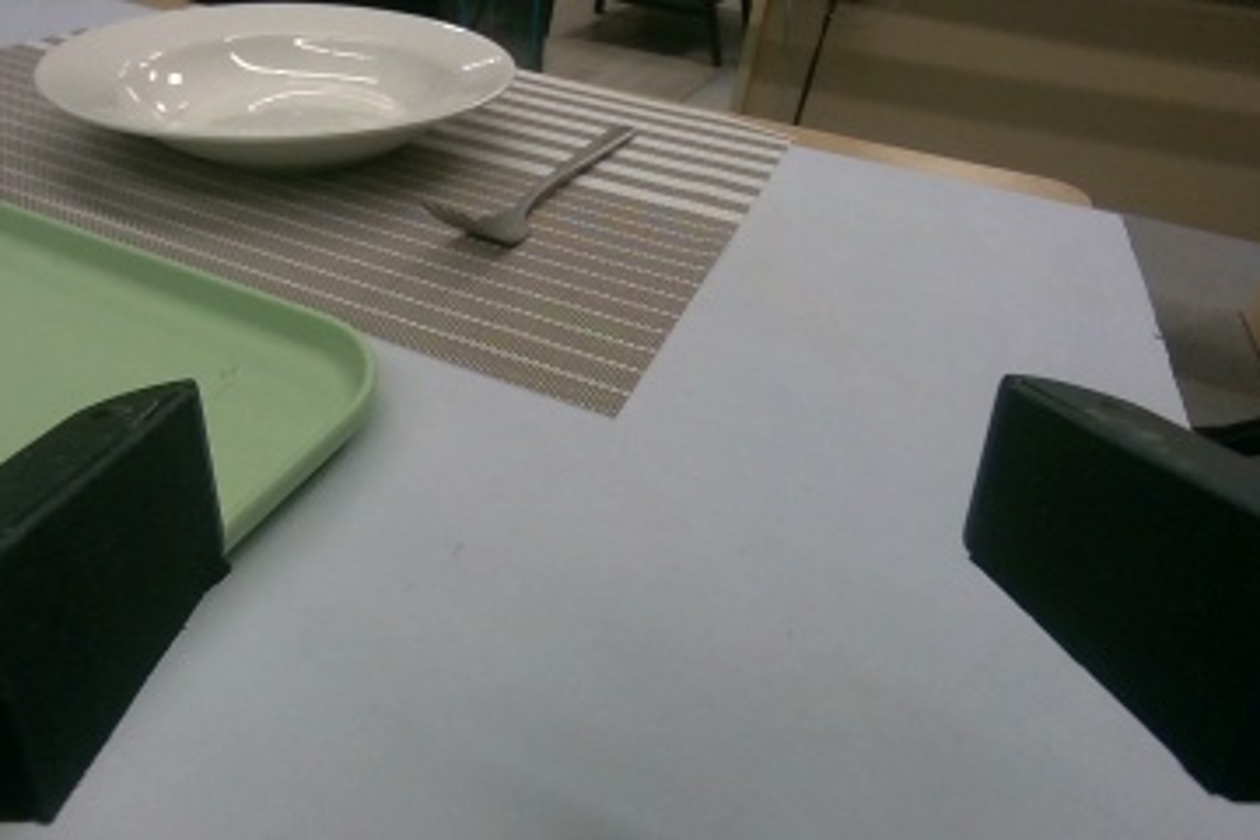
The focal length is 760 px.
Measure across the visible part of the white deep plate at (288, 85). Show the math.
Real span ≈ 19.6 cm
Opposite edges: (36, 85), (505, 85)
Apparent span = 505 − 36 = 469 px
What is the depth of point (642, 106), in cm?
45.4
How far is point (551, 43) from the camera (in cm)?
323.1
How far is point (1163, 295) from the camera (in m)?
1.85
